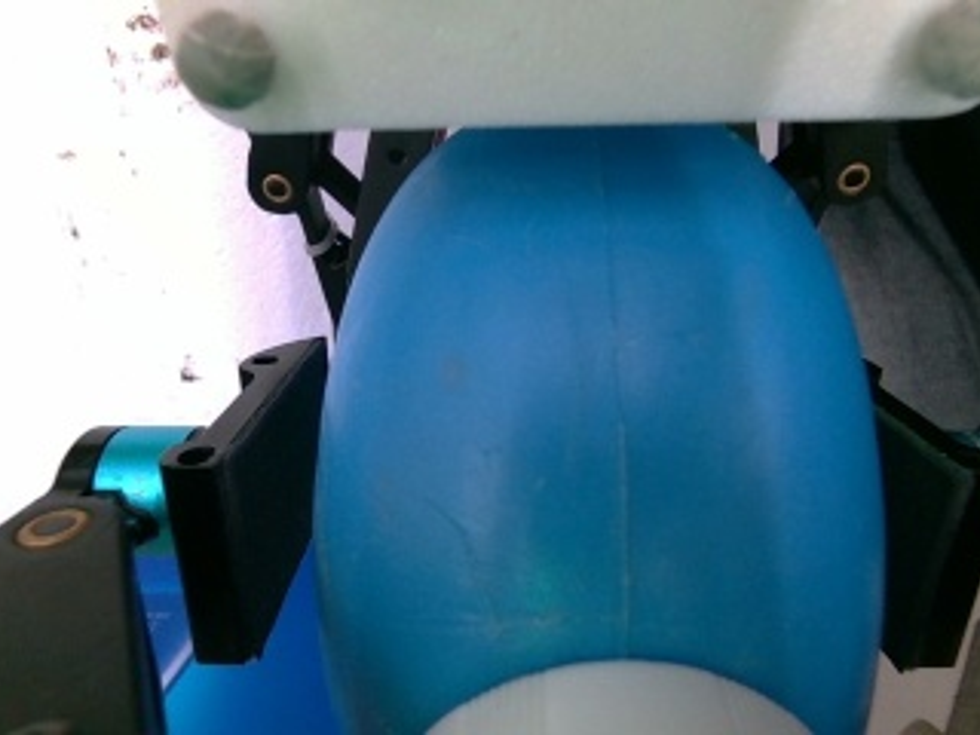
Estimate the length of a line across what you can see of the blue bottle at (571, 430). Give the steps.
Actual size ≈ 5.6 cm
Endpoints: (323, 430), (874, 430)
Size in pixels = 874 − 323 = 551 px
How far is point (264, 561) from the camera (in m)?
0.090
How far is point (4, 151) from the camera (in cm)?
27.1
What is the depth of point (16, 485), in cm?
32.1
